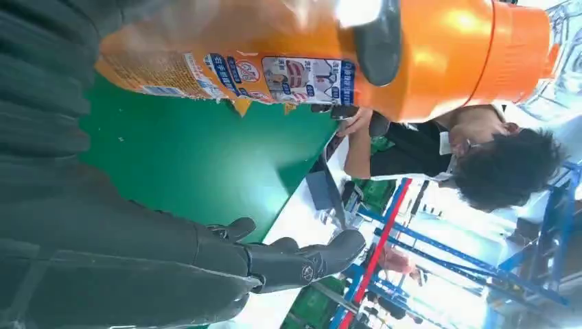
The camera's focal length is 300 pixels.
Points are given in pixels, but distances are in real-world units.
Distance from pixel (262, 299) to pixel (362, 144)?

54.7 centimeters

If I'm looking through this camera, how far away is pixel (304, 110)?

62.0 centimeters

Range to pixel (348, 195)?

104.2 centimeters

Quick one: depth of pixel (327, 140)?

78.9 centimeters

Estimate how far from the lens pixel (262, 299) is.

80.3 centimeters

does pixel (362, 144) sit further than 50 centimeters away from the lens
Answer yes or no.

yes

